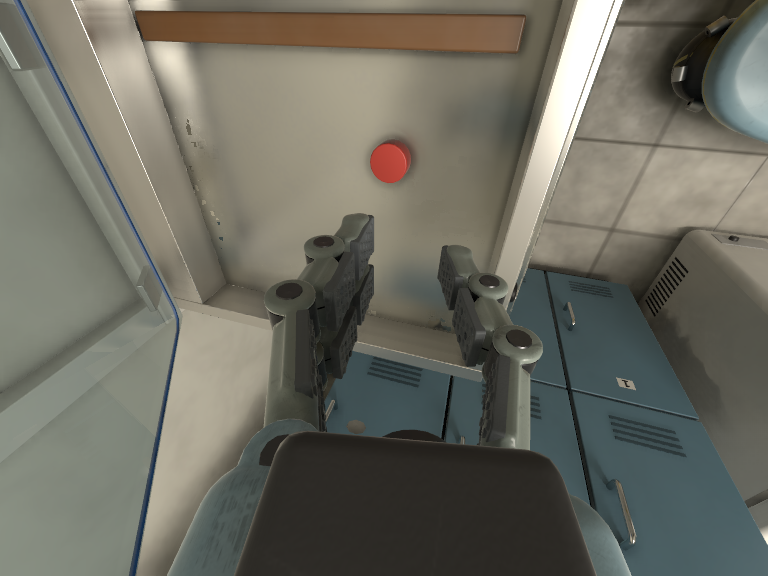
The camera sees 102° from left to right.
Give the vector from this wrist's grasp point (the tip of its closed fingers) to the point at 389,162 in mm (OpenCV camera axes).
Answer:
(-6, -100, 129)

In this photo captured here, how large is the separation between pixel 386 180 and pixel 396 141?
1.31 inches

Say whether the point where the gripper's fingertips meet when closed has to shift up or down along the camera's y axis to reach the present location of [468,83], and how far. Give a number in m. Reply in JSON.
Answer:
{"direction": "up", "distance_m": 0.147}

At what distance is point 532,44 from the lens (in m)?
0.217

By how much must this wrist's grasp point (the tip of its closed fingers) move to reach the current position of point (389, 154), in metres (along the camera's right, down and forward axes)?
(-0.006, -0.106, 0.125)

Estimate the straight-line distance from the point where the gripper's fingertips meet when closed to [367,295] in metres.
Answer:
0.022

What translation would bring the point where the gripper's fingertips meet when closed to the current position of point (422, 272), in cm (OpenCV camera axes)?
(3.3, -0.8, 20.8)

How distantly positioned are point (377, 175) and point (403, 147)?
32 mm

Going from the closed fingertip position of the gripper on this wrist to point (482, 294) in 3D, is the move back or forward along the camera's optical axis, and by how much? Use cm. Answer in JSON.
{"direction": "back", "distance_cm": 2.8}

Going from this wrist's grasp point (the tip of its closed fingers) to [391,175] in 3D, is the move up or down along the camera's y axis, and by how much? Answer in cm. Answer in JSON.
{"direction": "up", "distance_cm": 9.1}

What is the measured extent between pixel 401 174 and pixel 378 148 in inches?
1.14

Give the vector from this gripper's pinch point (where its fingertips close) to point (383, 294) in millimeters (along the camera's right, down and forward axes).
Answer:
(-11, 17, 243)

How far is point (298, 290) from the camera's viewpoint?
93 mm

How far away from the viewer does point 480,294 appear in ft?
0.386

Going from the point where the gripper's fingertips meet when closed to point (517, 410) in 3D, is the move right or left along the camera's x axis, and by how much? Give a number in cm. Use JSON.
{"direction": "right", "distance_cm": 2.4}

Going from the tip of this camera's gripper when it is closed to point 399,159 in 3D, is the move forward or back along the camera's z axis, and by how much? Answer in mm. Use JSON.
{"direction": "forward", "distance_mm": 125}

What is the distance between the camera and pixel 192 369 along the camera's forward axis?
61.3 cm

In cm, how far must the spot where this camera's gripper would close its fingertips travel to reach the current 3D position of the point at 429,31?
18.1

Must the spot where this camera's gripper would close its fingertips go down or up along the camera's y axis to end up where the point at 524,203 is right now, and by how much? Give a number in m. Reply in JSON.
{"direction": "up", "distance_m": 0.053}

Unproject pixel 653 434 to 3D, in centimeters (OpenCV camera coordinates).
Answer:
(62.5, 34.0, 72.9)
